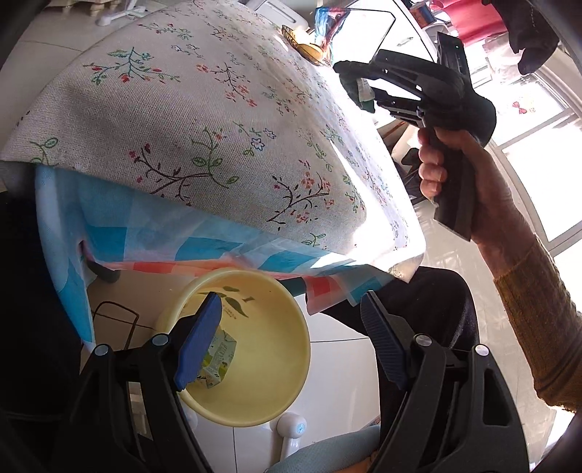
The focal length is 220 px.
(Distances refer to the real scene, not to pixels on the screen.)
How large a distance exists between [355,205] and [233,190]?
107 mm

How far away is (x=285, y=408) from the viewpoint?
0.776 feet

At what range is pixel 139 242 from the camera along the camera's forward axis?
0.159m

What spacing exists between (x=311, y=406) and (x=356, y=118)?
760mm

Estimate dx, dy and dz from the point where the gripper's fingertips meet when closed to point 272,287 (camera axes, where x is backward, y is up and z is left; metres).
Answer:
(-0.190, -0.040, 0.024)

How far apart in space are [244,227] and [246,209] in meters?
0.017

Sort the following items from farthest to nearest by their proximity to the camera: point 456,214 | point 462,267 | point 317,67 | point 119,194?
point 462,267
point 317,67
point 456,214
point 119,194

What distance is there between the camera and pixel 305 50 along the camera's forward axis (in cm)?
32.4

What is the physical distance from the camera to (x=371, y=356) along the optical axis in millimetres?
839

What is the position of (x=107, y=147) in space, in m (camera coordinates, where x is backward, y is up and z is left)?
(-0.074, 0.042, 0.086)

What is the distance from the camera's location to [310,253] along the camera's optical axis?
10.56 inches

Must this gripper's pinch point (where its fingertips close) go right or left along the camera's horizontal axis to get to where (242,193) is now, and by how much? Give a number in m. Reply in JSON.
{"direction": "left", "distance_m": 0.027}

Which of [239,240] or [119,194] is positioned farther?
[239,240]

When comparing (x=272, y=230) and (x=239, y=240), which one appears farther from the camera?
(x=239, y=240)

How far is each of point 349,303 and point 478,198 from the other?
32.5 centimetres

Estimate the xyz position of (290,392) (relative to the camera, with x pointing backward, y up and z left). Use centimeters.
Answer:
(-26.5, -22.4, -0.1)

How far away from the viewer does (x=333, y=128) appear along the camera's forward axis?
0.239 metres

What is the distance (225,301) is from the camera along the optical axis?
398 millimetres

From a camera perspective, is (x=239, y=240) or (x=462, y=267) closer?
(x=239, y=240)

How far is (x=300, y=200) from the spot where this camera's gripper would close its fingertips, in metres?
0.061

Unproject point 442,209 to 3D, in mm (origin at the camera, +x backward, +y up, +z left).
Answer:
(-165, 23, -135)

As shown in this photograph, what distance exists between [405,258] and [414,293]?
0.099 meters

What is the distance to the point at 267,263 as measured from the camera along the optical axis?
27.3 cm

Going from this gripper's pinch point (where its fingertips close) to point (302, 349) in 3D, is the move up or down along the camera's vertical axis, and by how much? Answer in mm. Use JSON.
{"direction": "down", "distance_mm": 139}

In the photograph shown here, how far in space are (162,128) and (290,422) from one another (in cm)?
64.0

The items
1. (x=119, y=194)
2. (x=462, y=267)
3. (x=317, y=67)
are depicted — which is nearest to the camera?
(x=119, y=194)

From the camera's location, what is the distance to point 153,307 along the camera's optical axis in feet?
1.265
